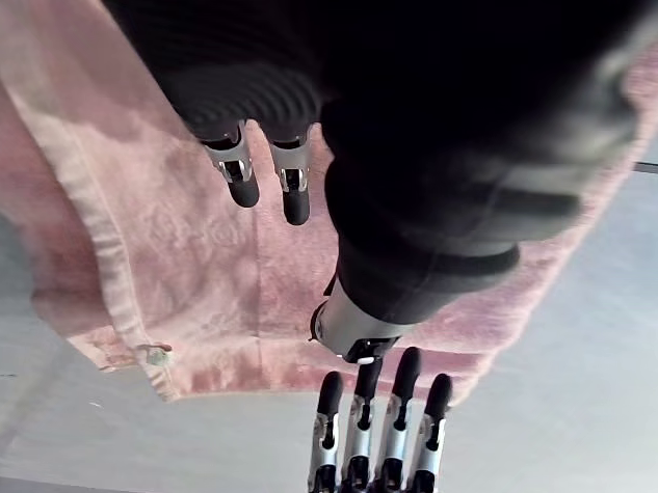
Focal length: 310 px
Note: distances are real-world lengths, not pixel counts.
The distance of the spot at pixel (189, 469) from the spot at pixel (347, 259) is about 71.3cm.
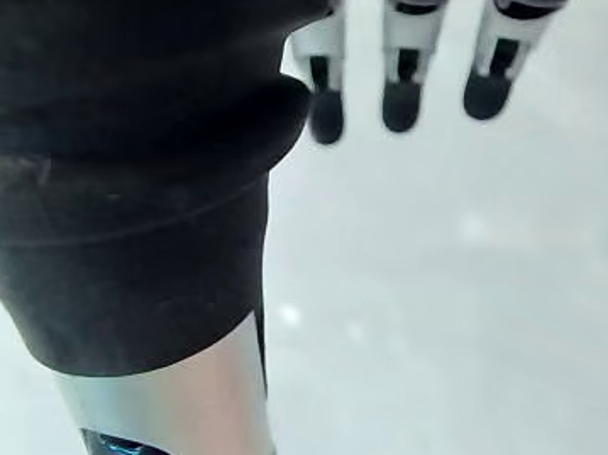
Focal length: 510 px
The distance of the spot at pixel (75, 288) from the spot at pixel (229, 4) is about 3.8cm.
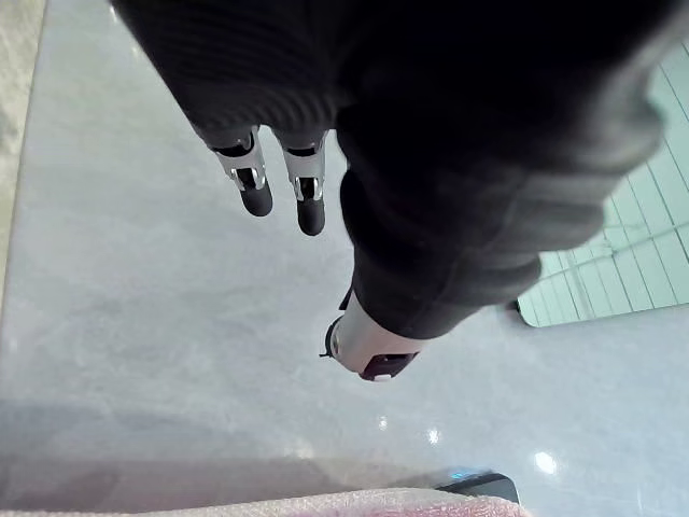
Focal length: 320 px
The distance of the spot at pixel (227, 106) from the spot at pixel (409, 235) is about 5.9cm.
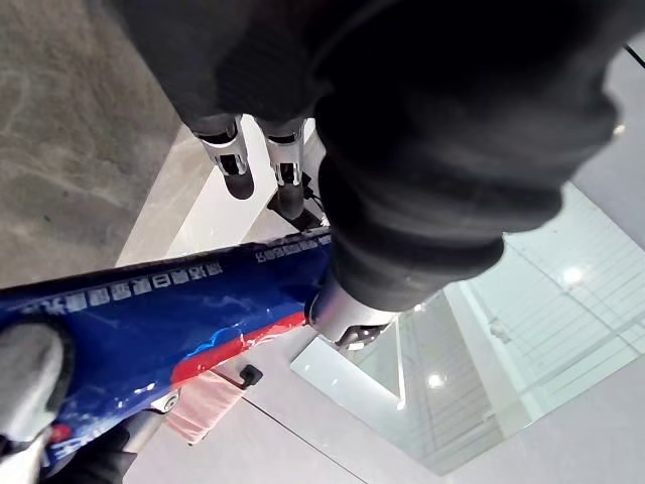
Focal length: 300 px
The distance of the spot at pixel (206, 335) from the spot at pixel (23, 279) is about 27.9cm.
